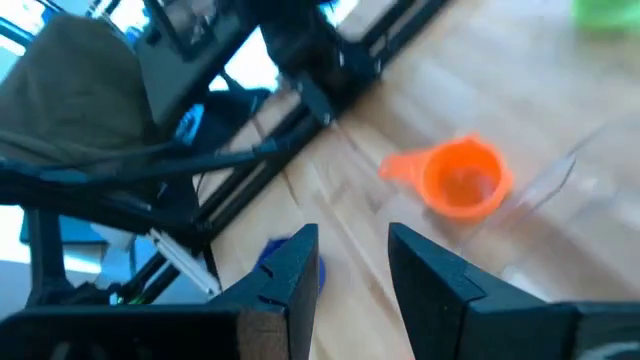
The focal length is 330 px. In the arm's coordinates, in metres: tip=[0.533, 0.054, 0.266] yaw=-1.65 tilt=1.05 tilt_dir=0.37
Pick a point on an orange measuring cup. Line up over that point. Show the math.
Orange measuring cup: at (458, 175)
Where the gripper would land: (510, 322)
Gap right in the image ~ -0.010 m
Gap up in the image ~ 0.150 m
Image right, in the arm's axes = (cos(yaw), sin(yaw)) = (cos(-1.65), sin(-1.65)) = (-0.079, -0.997)
Image up, in the arm's axes = (-sin(yaw), cos(yaw)) = (0.997, -0.079)
Move = gap right * image right + gap up * image up = -0.010 * (-0.079, -0.997) + 0.150 * (0.997, -0.079) = (0.150, -0.002) m
New position = tip + move = (0.533, 0.054) + (0.150, -0.002) = (0.683, 0.052) m
Length of the move = sqrt(0.150**2 + (-0.002)**2) = 0.150 m
Already lined up (within 0.02 m)? 0.150 >= 0.02, so no
